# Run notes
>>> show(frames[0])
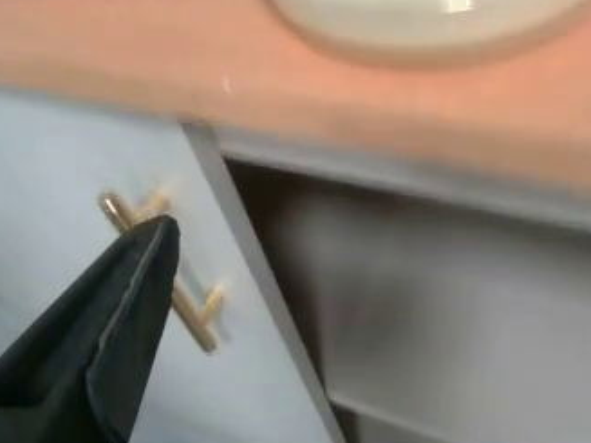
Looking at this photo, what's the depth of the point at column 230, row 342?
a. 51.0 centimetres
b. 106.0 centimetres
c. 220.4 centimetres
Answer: a.
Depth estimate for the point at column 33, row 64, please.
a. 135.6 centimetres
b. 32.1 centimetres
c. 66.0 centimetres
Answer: b.
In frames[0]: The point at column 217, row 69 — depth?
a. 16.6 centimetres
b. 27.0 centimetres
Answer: b.
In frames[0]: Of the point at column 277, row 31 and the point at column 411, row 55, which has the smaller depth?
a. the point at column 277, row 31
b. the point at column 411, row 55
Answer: b.
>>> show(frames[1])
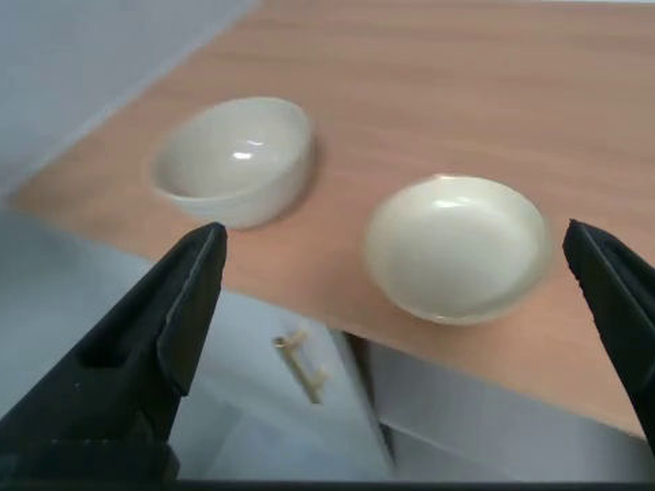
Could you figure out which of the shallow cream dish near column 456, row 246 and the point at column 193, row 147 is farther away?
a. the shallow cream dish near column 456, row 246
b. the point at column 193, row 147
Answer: b.
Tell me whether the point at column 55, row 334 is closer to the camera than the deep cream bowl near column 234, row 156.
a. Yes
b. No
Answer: b.
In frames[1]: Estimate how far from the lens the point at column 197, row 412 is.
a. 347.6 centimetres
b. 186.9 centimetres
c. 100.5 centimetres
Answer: c.
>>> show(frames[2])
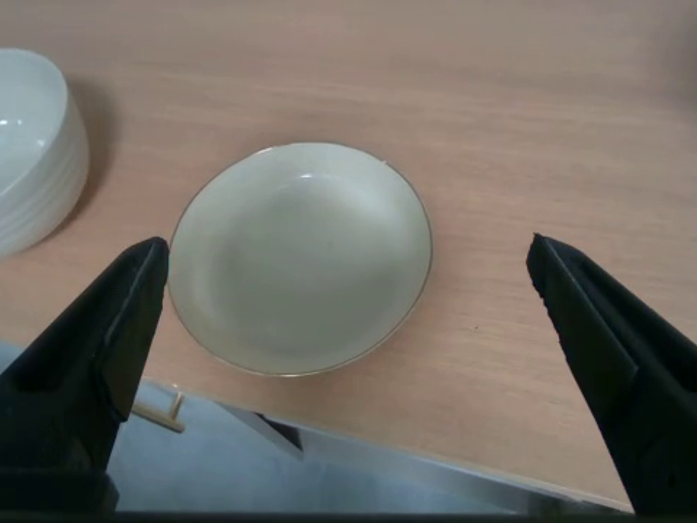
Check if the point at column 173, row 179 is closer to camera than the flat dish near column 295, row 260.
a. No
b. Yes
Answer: a.
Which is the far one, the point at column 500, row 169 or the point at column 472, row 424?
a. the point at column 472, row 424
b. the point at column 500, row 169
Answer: b.
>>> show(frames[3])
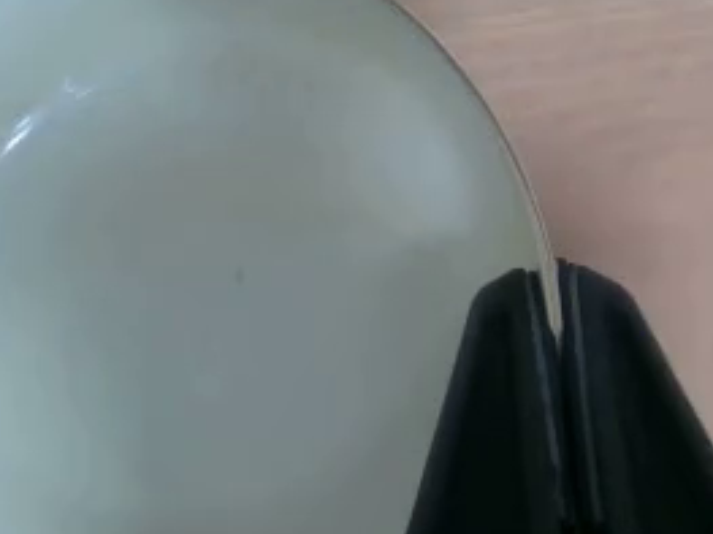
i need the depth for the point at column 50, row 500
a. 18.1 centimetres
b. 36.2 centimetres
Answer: a.
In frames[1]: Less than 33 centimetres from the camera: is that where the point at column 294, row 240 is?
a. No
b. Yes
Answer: a.
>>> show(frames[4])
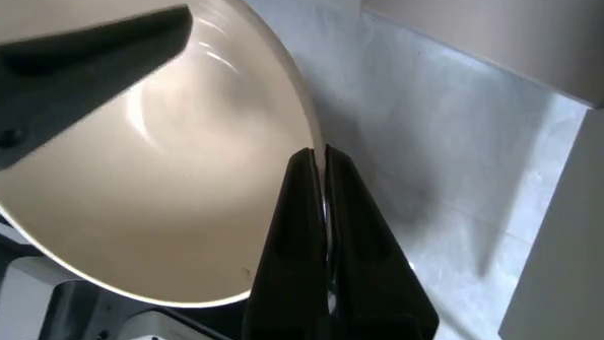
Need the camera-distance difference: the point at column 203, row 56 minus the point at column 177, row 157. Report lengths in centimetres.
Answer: -2.3 centimetres
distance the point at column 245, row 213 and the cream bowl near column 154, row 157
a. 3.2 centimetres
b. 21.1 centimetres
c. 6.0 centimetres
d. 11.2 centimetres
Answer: c.
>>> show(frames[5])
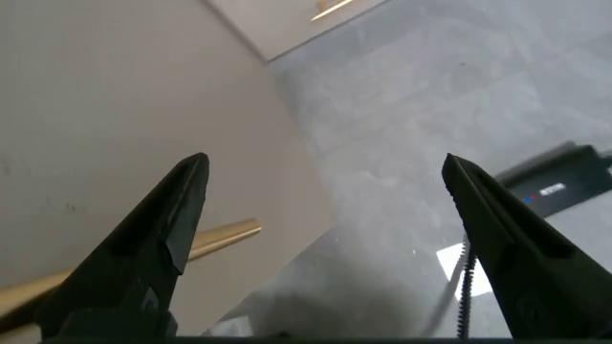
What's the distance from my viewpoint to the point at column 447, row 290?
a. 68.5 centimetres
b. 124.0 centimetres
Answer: a.
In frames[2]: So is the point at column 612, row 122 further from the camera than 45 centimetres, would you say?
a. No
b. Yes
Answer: a.
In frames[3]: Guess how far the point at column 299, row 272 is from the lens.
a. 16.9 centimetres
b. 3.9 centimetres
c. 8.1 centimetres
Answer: a.
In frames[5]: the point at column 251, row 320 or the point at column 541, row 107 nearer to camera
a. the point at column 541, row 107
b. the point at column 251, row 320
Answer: a.
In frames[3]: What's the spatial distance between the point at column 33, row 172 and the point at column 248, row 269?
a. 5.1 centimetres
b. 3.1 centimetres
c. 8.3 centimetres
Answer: a.
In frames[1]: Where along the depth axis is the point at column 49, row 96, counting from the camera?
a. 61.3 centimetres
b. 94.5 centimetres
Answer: a.
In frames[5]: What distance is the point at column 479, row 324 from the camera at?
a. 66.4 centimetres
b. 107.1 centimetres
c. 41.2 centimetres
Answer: a.
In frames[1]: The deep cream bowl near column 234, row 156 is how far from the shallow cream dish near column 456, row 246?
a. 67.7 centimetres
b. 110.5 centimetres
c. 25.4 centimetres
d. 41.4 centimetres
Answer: c.
